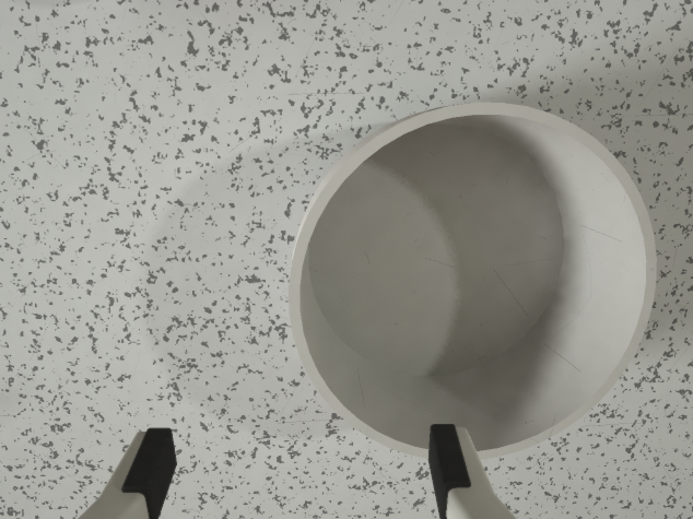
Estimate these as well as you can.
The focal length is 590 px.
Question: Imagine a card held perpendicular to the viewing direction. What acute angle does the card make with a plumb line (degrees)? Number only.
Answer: 75

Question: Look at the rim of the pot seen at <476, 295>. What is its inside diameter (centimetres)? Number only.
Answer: 14.5

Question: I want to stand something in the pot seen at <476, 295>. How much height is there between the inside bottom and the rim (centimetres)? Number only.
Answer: 6.7

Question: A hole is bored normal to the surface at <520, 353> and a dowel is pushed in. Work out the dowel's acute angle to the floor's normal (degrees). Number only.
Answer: 83

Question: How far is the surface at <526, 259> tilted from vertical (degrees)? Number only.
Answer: 90

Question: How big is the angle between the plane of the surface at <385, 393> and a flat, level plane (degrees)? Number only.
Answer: 85

